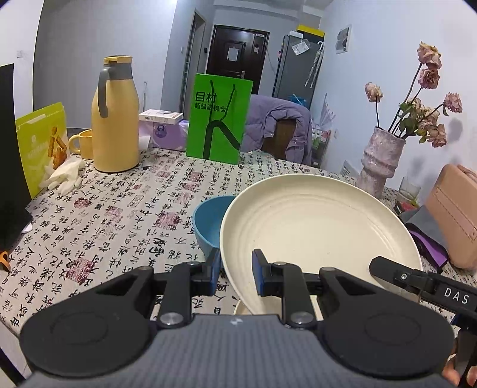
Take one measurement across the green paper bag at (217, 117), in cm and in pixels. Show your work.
Physical size ≈ 17.4 cm
Edges: (190, 113), (245, 123)
Apparent size = √((245 − 190)² + (123 − 113)²) = 56 px
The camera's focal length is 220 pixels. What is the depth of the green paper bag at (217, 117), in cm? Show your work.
Distance from the camera = focal length × physical size / apparent size = 220 × 17.4 / 56 = 68.4 cm
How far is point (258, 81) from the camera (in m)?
4.419
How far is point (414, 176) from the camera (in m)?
0.825
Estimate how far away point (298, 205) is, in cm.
22.9
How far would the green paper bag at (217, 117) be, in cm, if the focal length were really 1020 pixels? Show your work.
Distance from the camera = focal length × physical size / apparent size = 1020 × 17.4 / 56 = 316.9 cm
